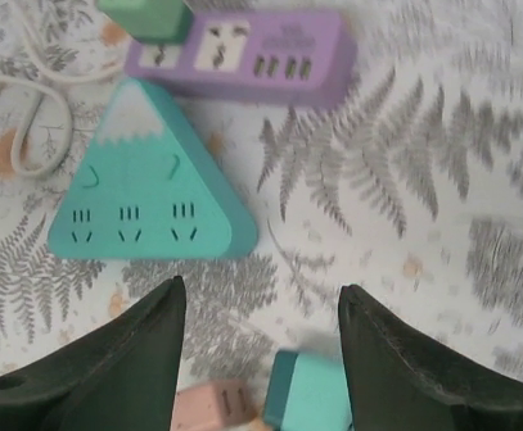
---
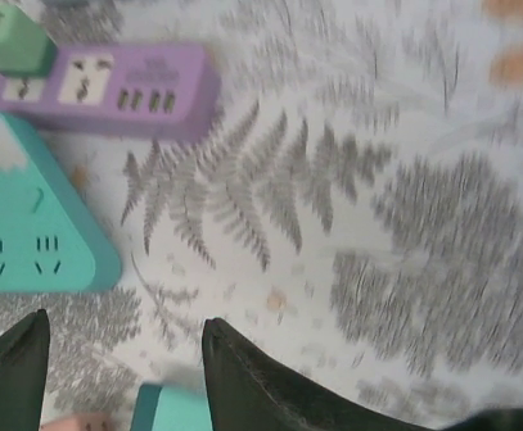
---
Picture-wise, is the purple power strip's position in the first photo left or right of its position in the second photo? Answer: right
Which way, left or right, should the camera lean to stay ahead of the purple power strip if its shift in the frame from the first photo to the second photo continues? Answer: left
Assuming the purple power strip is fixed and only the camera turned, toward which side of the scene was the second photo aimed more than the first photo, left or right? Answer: right
